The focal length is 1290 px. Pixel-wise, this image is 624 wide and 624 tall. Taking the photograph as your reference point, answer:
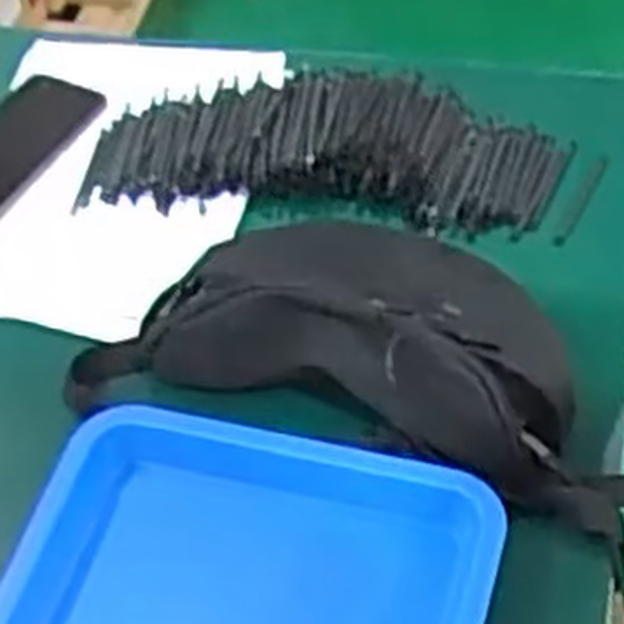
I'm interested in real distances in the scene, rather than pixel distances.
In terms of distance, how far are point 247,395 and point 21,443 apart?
0.530 ft

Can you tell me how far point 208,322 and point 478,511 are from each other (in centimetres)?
19.8

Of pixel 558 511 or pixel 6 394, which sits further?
pixel 6 394

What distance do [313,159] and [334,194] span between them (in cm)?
2.9

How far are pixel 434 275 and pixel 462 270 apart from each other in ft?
0.076

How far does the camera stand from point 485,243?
893 millimetres

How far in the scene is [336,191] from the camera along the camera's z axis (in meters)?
0.934

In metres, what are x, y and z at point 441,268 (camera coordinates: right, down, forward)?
(0.084, -0.028, 0.841)

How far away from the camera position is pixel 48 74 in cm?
105.9

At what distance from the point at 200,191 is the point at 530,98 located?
26.0cm

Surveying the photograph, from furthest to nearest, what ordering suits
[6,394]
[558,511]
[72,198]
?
[72,198]
[6,394]
[558,511]

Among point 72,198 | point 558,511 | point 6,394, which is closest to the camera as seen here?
point 558,511

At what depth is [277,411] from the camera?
2.679ft

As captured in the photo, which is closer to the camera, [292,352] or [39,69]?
[292,352]

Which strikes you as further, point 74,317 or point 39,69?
point 39,69

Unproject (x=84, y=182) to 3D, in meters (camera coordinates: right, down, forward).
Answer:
(-0.171, -0.097, 0.971)

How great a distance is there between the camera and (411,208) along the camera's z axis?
915 millimetres

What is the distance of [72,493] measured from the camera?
77.7 centimetres

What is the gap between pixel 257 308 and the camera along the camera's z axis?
765 mm

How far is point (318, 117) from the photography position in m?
0.945

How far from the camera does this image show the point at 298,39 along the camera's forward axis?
2.484 meters

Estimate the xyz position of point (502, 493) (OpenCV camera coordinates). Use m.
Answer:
(0.113, 0.108, 0.762)

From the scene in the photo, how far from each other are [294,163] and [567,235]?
7.82 inches
